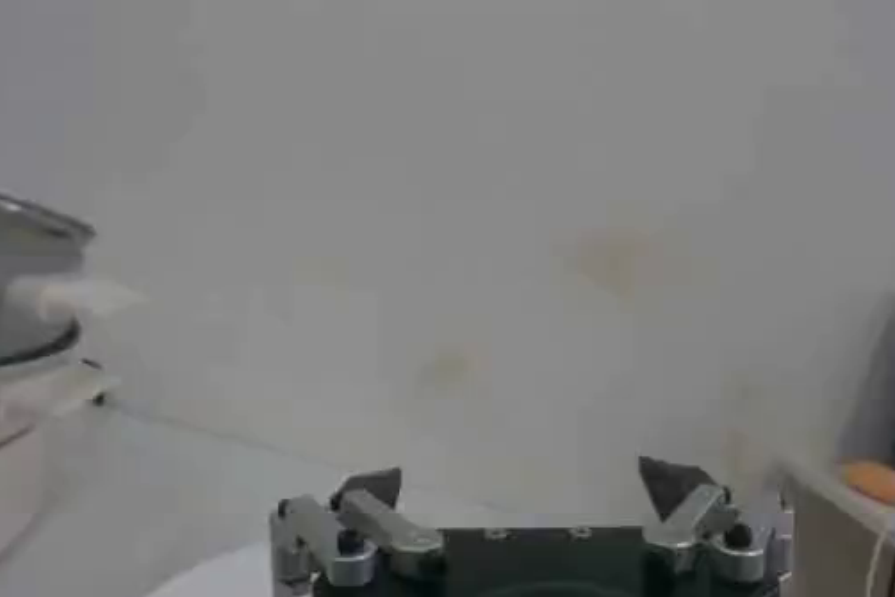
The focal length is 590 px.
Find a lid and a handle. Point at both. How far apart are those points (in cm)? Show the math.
Lid: at (15, 246), depth ≈ 32.1 cm
Handle: at (34, 400), depth ≈ 33.6 cm
Difference in the image plane ≈ 8.6 cm
Depth difference = 33.6 - 32.1 = 1.5 cm
Straight-line distance = sqrt(difference in the image plane^2 + depth difference^2) = sqrt(8.6^2 + 1.5^2) = 8.7 cm
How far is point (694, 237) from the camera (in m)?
0.640
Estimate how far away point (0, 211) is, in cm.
44.5
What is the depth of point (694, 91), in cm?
61.6
